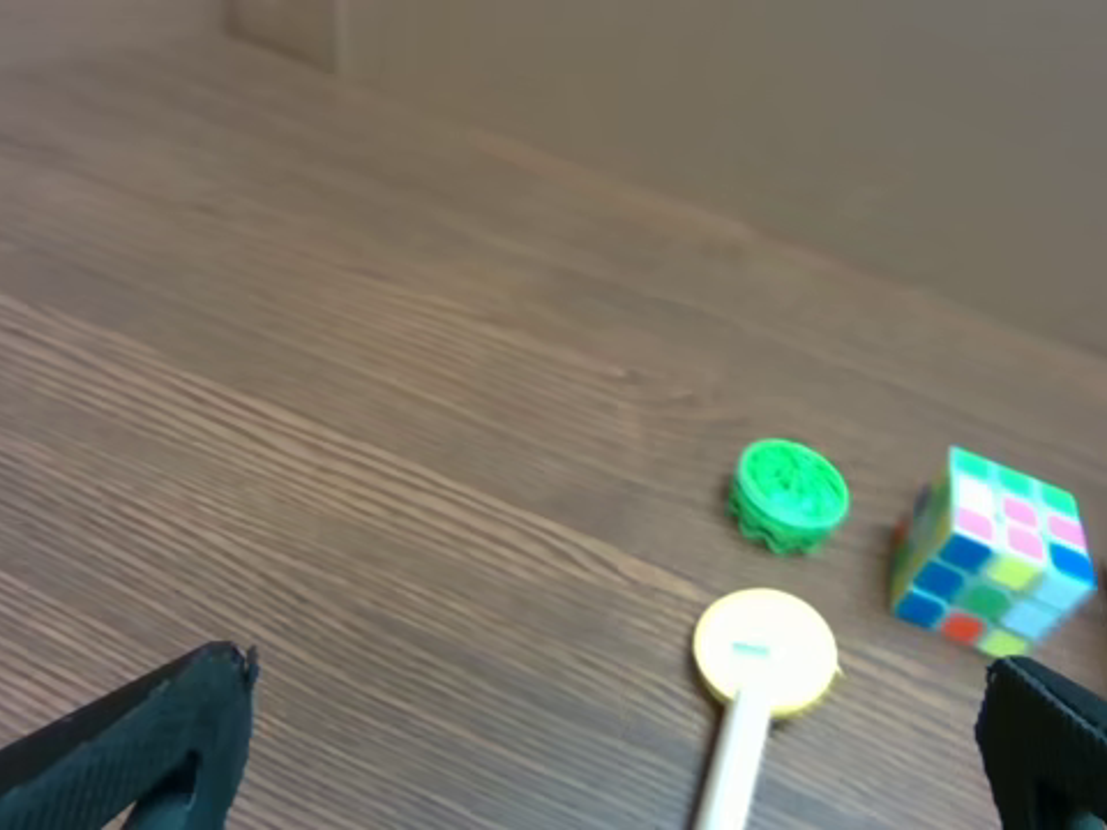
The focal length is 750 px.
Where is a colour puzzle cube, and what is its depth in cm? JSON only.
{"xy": [995, 568], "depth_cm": 28.9}
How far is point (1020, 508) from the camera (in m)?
0.307
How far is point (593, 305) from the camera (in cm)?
45.3
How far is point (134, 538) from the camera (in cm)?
26.5
